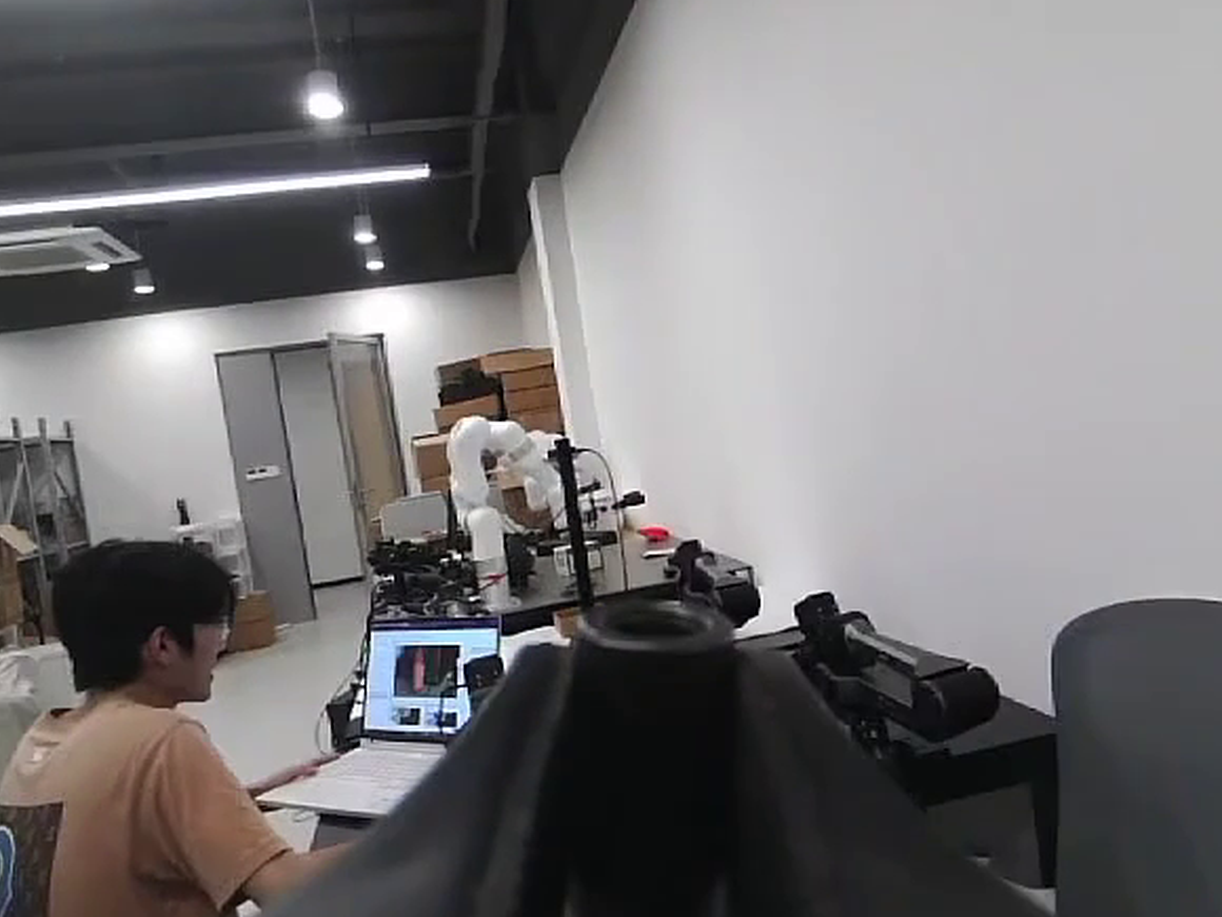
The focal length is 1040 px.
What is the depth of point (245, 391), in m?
7.181
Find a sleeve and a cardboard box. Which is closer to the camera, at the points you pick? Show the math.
Sleeve: pixel (211, 831), depth: about 140.3 cm
Cardboard box: pixel (517, 378), depth: about 615.2 cm
Comparison: 140.3 < 615.2
Closer: sleeve
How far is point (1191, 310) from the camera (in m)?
1.249
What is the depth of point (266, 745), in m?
4.577
